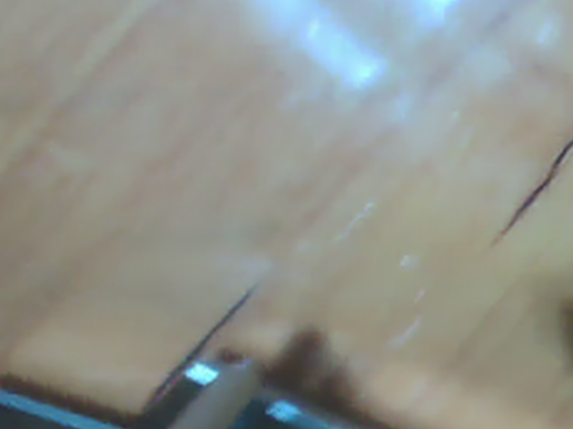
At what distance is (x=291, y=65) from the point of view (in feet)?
1.477

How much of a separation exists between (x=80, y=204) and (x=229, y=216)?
0.198 ft

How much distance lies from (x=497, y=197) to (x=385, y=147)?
4.9cm

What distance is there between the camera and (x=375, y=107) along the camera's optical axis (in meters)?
0.446

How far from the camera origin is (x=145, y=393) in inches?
19.28

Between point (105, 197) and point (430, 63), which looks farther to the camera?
point (105, 197)

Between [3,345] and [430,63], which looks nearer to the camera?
[430,63]

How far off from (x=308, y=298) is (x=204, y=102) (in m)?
0.089

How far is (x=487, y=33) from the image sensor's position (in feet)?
1.415

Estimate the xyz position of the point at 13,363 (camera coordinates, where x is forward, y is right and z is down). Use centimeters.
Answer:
(49.9, -11.2, 6.3)

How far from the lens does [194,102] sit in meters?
0.461

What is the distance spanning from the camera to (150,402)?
49.0 cm

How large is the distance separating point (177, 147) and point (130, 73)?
0.034m

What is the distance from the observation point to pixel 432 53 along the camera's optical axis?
0.437 meters

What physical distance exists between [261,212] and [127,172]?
0.056 meters

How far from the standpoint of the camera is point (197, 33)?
45.6 cm

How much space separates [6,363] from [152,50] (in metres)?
0.147

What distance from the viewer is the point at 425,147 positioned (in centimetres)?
44.5

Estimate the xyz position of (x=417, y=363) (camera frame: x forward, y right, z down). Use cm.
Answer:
(46.3, 5.4, 6.2)

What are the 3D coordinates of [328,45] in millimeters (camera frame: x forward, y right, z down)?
(446, 17, -66)
